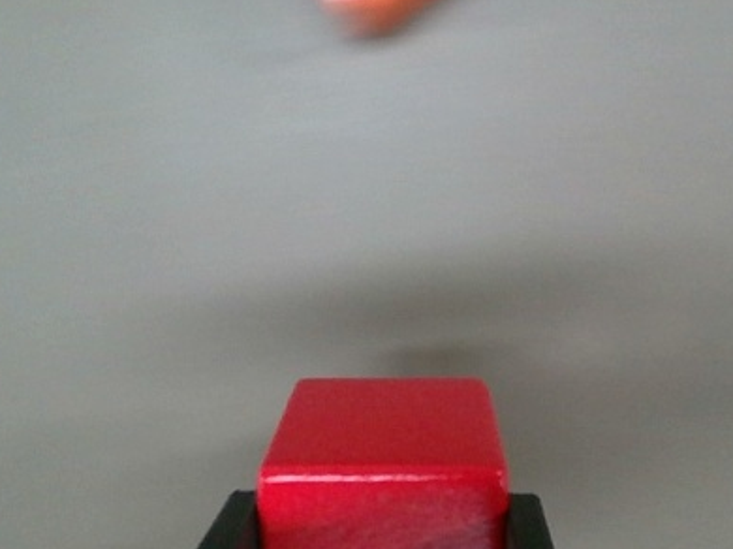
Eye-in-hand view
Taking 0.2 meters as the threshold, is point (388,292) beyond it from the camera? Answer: Yes
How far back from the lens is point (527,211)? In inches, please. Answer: 11.1 inches
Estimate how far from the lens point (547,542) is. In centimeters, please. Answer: 13.3 centimeters
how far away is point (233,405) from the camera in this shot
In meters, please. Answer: 0.298 meters
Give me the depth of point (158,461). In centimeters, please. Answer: 30.2 centimeters
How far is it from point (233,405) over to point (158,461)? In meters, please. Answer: 0.039 meters
